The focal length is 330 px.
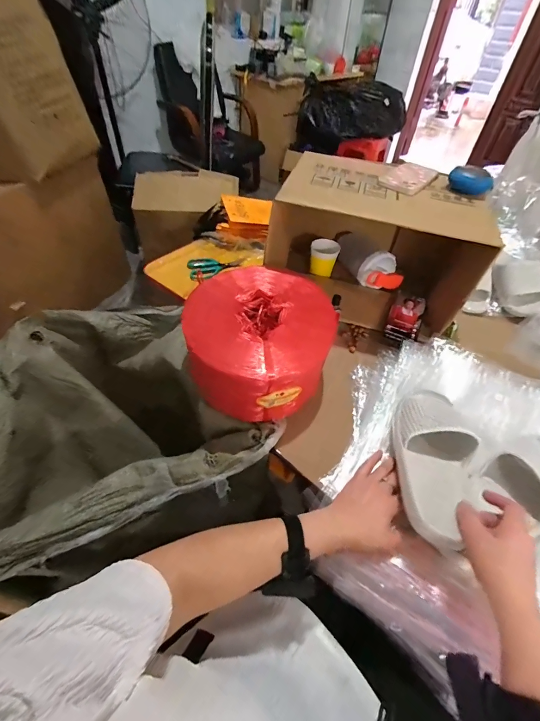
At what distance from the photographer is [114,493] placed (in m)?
0.52

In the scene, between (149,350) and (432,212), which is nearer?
(432,212)

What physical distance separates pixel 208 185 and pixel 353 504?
5.453 ft

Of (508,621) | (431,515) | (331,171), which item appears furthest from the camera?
(331,171)

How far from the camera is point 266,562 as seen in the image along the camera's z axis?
392 mm

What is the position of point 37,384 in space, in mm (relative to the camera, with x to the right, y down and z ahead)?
(-448, 46, 629)

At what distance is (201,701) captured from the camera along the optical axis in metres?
0.31

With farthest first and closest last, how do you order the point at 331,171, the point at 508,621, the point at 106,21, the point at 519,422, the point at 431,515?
the point at 106,21
the point at 331,171
the point at 519,422
the point at 431,515
the point at 508,621

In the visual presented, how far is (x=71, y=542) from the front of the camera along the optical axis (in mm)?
472

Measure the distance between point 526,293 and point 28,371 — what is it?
1.13 meters

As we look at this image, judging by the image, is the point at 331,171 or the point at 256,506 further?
the point at 331,171

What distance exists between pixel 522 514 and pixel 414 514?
119 mm

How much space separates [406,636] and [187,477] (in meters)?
0.36

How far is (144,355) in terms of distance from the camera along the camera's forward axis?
74.5cm

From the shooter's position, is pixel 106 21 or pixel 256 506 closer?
pixel 256 506

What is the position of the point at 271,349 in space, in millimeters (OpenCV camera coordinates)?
(3, -17, 515)

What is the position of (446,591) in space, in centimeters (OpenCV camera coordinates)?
(22.4, 29.3, 41.4)

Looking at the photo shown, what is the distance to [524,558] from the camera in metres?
0.35

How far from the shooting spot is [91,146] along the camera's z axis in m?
1.45

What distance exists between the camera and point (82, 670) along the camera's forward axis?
221 mm

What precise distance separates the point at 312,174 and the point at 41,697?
790 millimetres

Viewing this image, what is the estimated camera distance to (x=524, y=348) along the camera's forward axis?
0.77 metres

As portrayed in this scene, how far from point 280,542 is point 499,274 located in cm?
84.1
